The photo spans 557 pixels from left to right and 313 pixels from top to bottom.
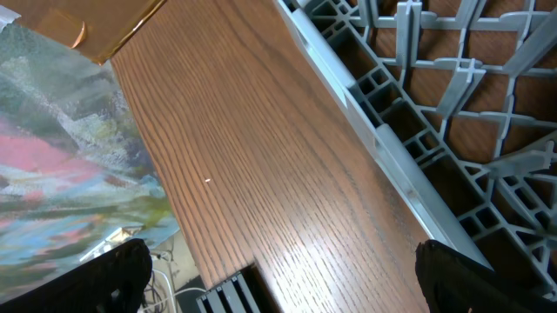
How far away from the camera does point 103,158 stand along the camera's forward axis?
2.019 feet

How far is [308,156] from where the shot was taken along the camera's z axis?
0.272 meters

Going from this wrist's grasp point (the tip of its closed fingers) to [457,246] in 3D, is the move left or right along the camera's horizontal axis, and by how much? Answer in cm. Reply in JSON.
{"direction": "right", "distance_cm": 8.5}

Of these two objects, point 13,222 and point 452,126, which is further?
point 13,222

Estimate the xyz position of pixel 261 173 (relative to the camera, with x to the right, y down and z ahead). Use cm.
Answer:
(-1.9, 1.6, 28.8)

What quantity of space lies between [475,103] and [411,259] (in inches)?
5.31

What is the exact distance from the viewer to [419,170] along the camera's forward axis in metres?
0.142

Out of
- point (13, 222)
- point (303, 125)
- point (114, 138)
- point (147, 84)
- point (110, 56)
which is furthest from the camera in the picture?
point (13, 222)

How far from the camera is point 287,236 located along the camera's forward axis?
269mm

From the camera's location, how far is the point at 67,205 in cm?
69.8

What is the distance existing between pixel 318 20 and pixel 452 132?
156 millimetres

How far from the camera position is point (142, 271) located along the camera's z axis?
0.305 feet

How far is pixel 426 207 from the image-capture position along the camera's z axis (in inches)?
5.40

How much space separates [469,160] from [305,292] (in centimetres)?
17.7

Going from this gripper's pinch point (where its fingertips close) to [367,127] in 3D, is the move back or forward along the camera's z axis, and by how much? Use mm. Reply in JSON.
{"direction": "forward", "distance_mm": 63}

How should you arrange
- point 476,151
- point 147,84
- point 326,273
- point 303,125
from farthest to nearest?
1. point 147,84
2. point 303,125
3. point 326,273
4. point 476,151

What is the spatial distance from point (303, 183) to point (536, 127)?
18.2 cm

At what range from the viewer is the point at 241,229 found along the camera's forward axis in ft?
0.946

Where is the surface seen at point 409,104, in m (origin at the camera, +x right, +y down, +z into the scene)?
(0.104, -0.042, 0.227)

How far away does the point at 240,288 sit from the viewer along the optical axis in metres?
0.266

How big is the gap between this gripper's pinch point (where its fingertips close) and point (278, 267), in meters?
0.187

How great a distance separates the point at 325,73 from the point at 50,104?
18.51 inches

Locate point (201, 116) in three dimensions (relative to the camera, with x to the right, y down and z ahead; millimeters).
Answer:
(-92, -48, 327)

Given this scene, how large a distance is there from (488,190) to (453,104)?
0.227 feet

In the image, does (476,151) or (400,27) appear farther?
(476,151)

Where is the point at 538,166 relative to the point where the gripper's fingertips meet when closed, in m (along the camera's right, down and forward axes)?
(0.127, -0.029, 0.041)

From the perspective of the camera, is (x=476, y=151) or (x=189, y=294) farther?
(x=189, y=294)
